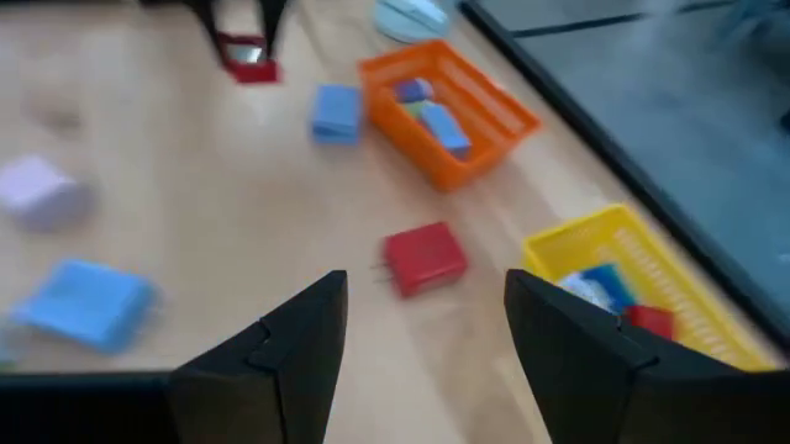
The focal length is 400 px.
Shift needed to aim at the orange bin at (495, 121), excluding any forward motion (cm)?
right 9.4 centimeters / up 0.6 centimeters
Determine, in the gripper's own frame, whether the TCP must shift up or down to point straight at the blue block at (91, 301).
down
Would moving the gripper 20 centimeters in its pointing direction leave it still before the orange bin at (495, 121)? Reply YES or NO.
YES
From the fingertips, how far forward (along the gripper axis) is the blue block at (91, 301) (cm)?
about 12.0 centimeters
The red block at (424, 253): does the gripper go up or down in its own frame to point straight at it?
down
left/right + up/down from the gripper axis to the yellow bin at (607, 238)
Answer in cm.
right 17.5 centimeters / down 8.1 centimeters
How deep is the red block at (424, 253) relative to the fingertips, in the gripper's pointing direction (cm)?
about 18.6 centimeters
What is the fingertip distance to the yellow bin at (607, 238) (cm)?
about 29.5 centimeters
